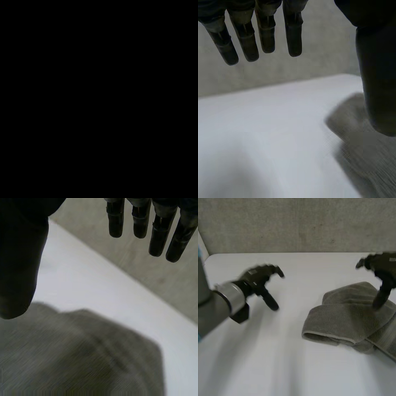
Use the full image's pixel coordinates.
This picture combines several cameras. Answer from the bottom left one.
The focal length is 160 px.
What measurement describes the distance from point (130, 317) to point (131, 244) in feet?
1.228

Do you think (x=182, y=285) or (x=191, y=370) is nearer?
(x=191, y=370)

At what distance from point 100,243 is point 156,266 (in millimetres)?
304

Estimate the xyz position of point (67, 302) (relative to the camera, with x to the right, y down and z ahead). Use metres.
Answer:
(-0.084, 0.015, 0.437)

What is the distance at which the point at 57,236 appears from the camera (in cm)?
79.5

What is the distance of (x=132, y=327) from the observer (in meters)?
0.470

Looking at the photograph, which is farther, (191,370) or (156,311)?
(156,311)

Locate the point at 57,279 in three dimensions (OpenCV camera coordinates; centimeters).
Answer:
(-12.7, -5.3, 50.2)

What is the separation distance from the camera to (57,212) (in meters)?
0.902

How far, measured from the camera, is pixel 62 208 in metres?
0.877

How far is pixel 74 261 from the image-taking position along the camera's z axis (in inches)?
25.65

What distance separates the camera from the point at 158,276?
2.281 ft

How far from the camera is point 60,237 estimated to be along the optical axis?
79.8 cm

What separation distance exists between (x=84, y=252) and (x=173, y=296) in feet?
1.491

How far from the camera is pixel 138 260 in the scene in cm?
72.3

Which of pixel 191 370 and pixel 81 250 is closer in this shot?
pixel 191 370

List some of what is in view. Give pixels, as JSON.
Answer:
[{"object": "towel", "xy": [69, 354]}]

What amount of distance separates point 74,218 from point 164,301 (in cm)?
62.0
